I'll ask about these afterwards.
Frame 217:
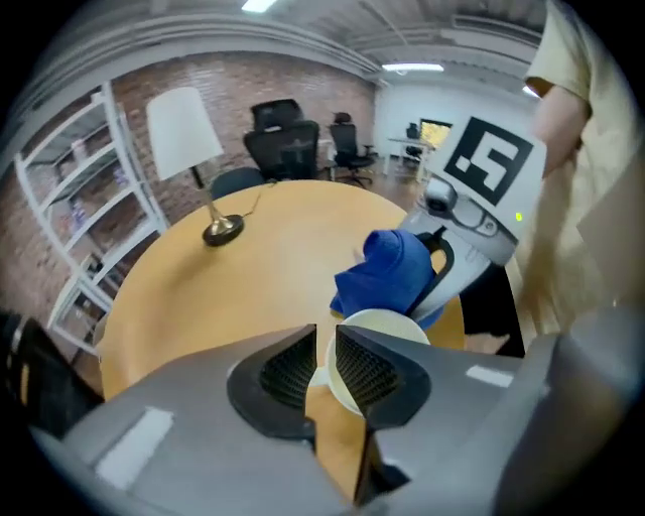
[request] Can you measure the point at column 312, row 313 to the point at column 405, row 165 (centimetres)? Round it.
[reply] Roughly 477 centimeters
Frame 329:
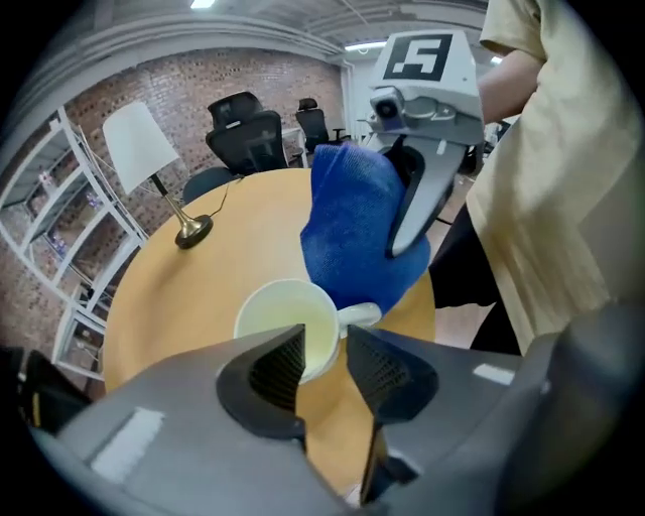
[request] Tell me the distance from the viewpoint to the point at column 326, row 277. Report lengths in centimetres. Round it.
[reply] Roughly 12 centimeters
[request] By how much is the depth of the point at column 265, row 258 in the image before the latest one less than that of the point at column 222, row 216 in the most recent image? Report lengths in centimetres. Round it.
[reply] 10 centimeters
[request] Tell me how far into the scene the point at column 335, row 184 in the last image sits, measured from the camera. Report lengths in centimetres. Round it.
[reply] Roughly 10 centimeters
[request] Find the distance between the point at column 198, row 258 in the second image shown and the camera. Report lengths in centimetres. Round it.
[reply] Roughly 31 centimeters
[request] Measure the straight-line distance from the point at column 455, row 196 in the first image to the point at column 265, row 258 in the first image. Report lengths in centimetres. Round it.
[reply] Roughly 33 centimeters
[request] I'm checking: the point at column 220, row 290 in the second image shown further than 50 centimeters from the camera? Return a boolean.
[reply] False
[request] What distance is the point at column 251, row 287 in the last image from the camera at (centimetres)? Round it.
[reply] Roughly 24 centimeters
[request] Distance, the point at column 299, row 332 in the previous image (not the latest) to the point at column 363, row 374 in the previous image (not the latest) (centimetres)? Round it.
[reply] Roughly 5 centimeters
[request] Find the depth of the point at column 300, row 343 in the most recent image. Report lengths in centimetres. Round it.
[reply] Roughly 9 centimeters
